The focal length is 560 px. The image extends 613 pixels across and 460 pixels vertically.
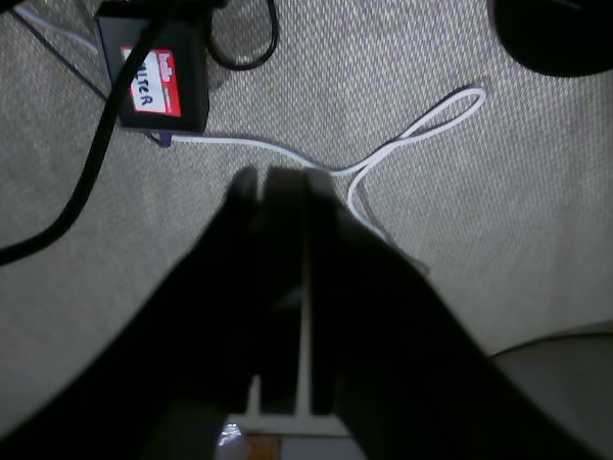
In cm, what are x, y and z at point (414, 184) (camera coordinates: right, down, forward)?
(15.0, -6.3, 79.6)

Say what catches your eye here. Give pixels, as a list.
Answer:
- red name label (149,82)

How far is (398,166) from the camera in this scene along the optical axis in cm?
76.9

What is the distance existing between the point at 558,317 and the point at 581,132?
1.484 feet

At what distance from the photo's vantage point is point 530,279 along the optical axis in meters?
0.971

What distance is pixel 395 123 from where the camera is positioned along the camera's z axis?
71.6 centimetres

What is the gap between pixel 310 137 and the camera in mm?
732

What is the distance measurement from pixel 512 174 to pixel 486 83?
6.34 inches

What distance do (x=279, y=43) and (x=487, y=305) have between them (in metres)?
0.635

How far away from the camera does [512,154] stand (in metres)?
0.756

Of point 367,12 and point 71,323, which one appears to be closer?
point 367,12

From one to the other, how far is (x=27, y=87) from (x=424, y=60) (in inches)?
18.43

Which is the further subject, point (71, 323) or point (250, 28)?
point (71, 323)

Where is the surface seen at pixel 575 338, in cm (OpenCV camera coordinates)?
(52.7, 21.5, 110.1)

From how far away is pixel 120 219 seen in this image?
84.5 cm

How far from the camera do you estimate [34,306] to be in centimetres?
102.4

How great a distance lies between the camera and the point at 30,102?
0.684 meters
